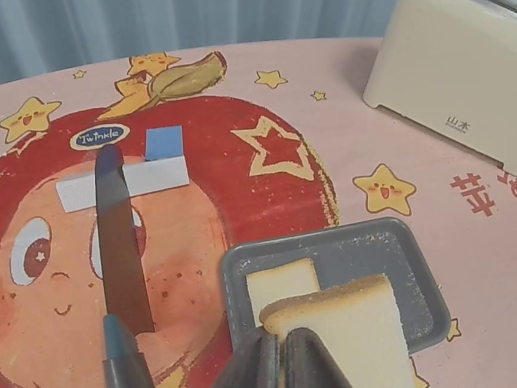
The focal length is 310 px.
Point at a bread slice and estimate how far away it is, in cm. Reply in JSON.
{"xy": [289, 280], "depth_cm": 21.6}
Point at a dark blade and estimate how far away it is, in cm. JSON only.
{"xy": [126, 293], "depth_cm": 17.6}
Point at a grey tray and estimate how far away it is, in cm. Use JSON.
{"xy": [381, 246], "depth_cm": 24.2}
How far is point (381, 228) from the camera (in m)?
0.251
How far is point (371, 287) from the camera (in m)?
0.091
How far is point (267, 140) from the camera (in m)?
0.322
